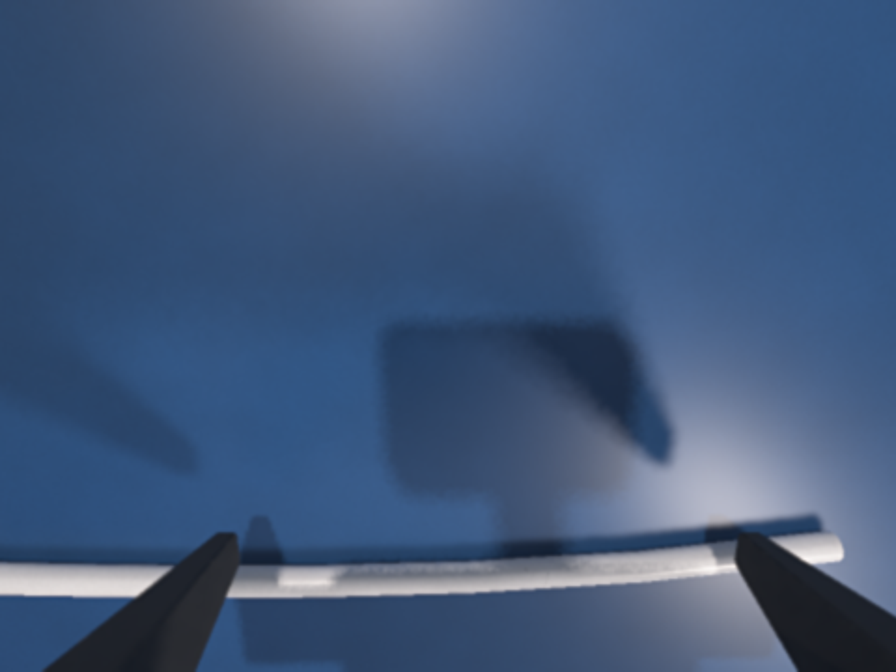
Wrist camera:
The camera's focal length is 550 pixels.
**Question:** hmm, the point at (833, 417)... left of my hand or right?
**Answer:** Right.

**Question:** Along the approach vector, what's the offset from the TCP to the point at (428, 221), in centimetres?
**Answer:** 1.4 cm.

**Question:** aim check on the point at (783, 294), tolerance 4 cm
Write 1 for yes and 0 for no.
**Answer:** 0

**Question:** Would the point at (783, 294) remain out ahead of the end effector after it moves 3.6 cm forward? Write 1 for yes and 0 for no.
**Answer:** 0

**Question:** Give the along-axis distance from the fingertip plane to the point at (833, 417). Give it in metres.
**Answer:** 0.017 m.

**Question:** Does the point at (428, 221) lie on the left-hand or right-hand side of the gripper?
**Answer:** Left.

